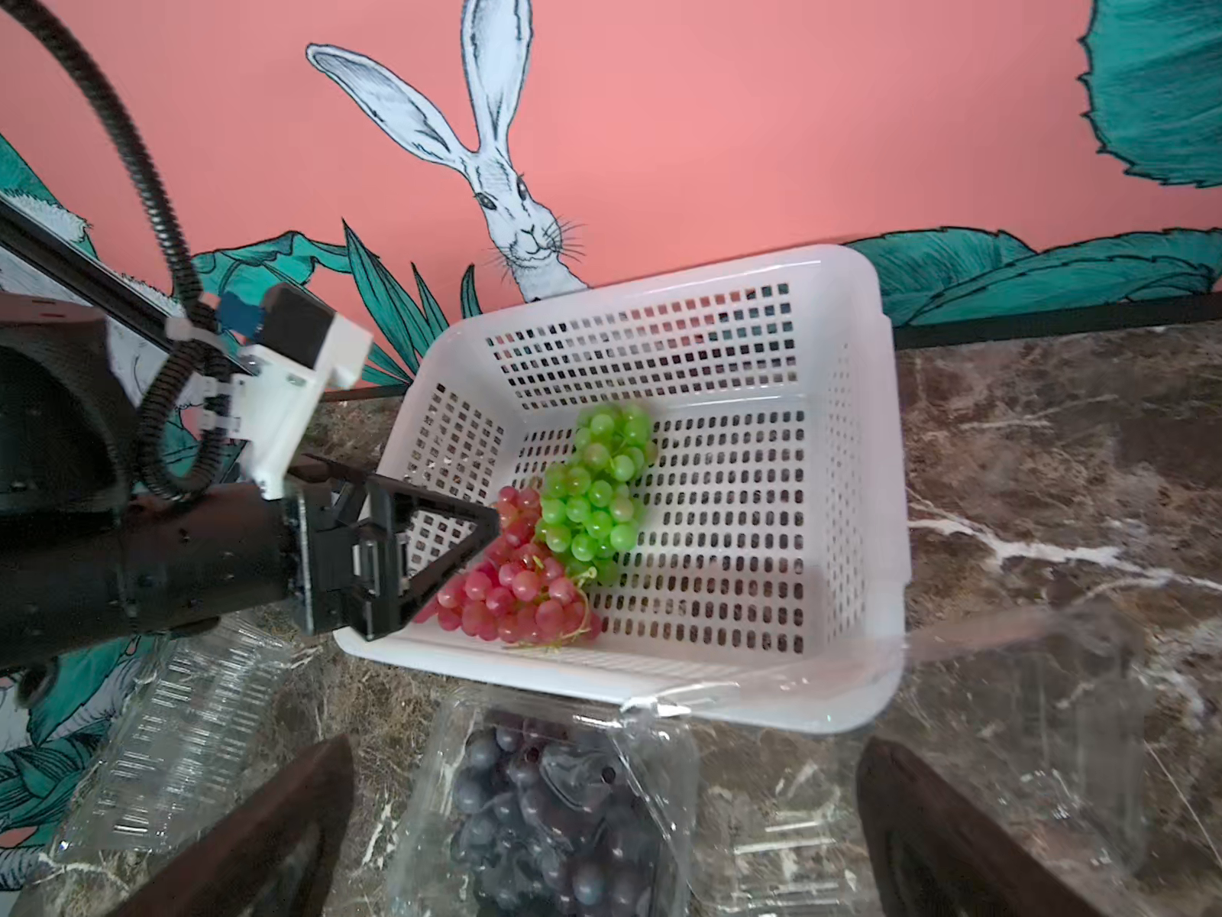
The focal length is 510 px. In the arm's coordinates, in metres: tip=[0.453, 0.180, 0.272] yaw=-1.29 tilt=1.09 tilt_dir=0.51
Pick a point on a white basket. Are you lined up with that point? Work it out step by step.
White basket: pixel (767, 571)
Spot straight below the gripper: (779, 814)
Gap right in the image ≈ 0.016 m (measured in the arm's xy plane; from this camera angle, the point appears left of the landing spot)
Gap up in the image ≈ 0.133 m
Image right, in the arm's axes = (cos(yaw), sin(yaw)) = (cos(-1.29), sin(-1.29)) = (0.277, -0.961)
Image up, in the arm's axes = (-sin(yaw), cos(yaw)) = (0.961, 0.277)
Move = gap right × image right + gap up × image up = 0.016 × (0.277, -0.961) + 0.133 × (0.961, 0.277) = (0.132, 0.021) m
Target = tip + move = (0.453, 0.180) + (0.132, 0.021) = (0.585, 0.201) m
Length of the move = √(0.132² + 0.021²) = 0.134 m
Lined up (within 0.02 m)? 0.134 ≥ 0.02, so no
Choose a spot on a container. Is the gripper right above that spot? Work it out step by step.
Container: pixel (593, 826)
Spot straight below the gripper: (779, 814)
Gap right in the image ≈ -0.086 m
Gap up in the image ≈ -0.006 m
Image right, in the arm's axes = (cos(yaw), sin(yaw)) = (cos(-1.29), sin(-1.29)) = (0.277, -0.961)
Image up, in the arm's axes = (-sin(yaw), cos(yaw)) = (0.961, 0.277)
Move = gap right × image right + gap up × image up = -0.086 × (0.277, -0.961) + (-0.006) × (0.961, 0.277) = (-0.030, 0.081) m
Target = tip + move = (0.453, 0.180) + (-0.030, 0.081) = (0.423, 0.261) m
Length of the move = √((-0.030)² + 0.081²) = 0.086 m
Lined up (within 0.02 m)? 0.086 ≥ 0.02, so no
